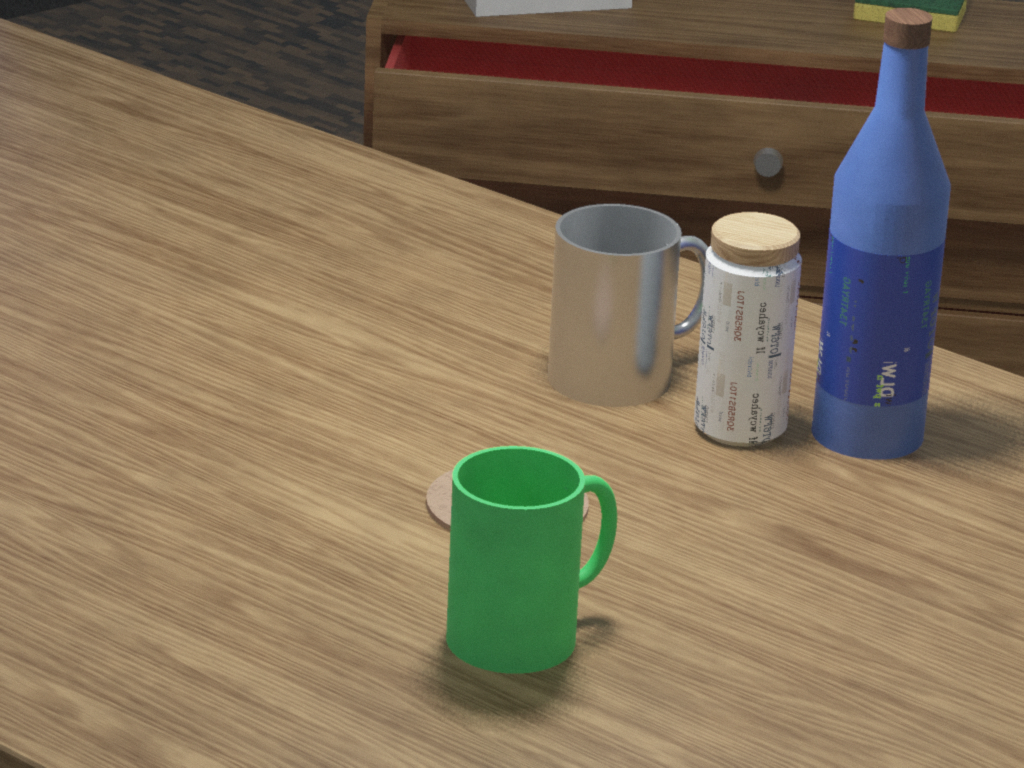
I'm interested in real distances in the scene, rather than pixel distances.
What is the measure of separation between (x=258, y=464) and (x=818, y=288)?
127.1cm

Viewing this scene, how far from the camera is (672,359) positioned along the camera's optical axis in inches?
94.15

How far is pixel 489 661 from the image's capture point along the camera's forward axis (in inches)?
80.51

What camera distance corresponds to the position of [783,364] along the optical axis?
2.29 meters

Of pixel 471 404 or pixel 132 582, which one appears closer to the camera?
pixel 132 582

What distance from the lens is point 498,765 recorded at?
195.7 cm

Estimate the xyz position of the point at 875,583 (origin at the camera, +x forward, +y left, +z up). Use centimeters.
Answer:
(216.0, -22.7, -12.5)

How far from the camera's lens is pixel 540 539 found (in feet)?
6.59

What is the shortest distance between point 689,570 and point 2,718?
17.73 inches

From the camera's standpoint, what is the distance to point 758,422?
2305 millimetres

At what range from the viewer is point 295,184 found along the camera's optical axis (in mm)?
2678

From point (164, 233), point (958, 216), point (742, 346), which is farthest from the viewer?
point (958, 216)

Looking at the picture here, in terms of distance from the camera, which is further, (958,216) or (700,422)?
(958,216)

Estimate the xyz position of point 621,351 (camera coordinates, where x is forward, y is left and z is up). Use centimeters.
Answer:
(234.4, -7.4, 2.2)

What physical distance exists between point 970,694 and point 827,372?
0.32 meters

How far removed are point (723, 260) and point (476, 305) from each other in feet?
0.94

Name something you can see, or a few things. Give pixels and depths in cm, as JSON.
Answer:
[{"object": "bottle", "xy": [884, 263], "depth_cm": 224.4}, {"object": "jar", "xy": [748, 329], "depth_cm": 227.2}]

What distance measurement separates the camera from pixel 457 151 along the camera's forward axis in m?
3.31
